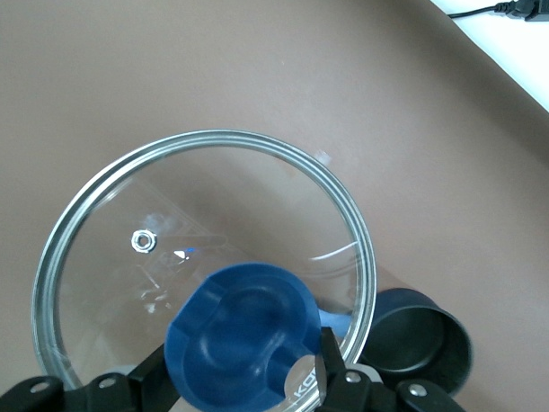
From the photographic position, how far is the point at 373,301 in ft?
0.67

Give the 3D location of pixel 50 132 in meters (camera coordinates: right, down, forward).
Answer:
(-0.353, -0.115, 0.546)

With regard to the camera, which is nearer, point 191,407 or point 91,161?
point 191,407

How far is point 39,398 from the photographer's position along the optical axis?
0.327 feet

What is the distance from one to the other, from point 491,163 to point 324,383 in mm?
544

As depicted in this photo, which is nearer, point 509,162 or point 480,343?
point 509,162

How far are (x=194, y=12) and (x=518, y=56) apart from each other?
19.18 inches

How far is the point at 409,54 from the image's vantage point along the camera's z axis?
522mm

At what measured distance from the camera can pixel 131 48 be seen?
0.53 metres

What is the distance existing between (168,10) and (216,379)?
1.783 feet

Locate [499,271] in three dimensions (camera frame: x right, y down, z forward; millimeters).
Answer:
(369, 107, 566)

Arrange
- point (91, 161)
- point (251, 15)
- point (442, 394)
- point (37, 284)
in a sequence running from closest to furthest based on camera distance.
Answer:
1. point (442, 394)
2. point (37, 284)
3. point (251, 15)
4. point (91, 161)

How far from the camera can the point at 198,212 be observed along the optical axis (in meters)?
0.47

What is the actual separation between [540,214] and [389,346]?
32.4cm

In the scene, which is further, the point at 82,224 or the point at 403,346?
the point at 403,346

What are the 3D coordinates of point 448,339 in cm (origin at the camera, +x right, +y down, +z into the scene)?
(28.2, 21.6, 55.5)

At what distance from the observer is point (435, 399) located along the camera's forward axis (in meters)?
0.10

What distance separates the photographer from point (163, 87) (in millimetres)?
535

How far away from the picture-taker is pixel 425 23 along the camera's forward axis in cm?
51.5

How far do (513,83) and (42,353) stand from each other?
0.65 m

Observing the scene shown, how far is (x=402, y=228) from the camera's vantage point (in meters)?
0.56

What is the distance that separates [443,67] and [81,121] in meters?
0.56

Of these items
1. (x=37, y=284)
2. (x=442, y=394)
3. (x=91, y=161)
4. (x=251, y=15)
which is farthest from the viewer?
(x=91, y=161)
